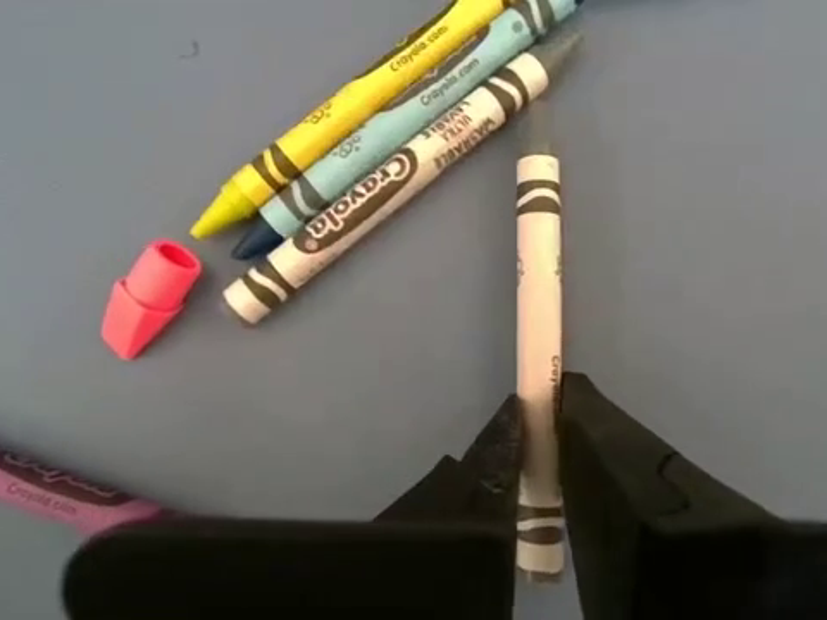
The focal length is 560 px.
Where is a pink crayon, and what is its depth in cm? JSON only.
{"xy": [31, 484], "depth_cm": 10.1}
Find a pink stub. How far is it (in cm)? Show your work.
Pixel: (149, 291)
Opposite edges: (107, 344), (188, 249)
Apparent size = √((188 - 107)² + (344 - 249)²) = 125 px
True size ≈ 2.5 cm
Distance = focal length × true size / apparent size = 560 × 2.5 / 125 = 11.2 cm
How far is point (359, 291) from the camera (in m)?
0.109
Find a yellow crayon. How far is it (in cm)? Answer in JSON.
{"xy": [307, 143], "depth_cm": 10.6}
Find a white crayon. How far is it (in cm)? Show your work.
Pixel: (383, 192)
Opposite edges: (235, 311), (577, 36)
Apparent size = √((577 - 235)² + (311 - 36)²) = 439 px
True size ≈ 8.6 cm
Distance = focal length × true size / apparent size = 560 × 8.6 / 439 = 11.0 cm
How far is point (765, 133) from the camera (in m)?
0.111
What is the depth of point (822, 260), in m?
0.108
